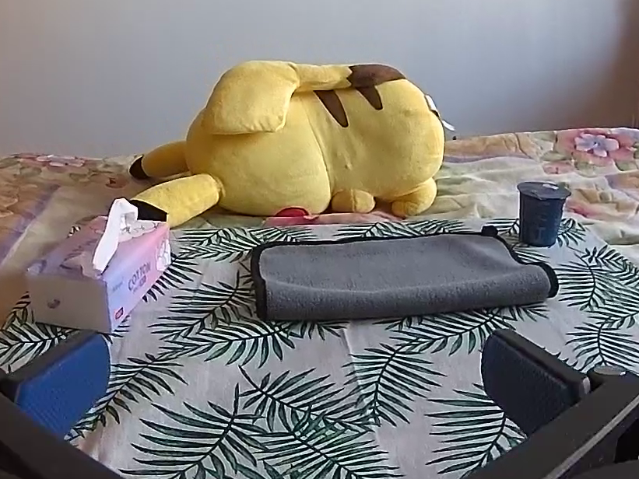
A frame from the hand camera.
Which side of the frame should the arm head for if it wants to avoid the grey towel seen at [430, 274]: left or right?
Left

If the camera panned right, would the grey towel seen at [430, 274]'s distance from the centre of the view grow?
No

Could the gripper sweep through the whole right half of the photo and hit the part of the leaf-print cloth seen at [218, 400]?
No

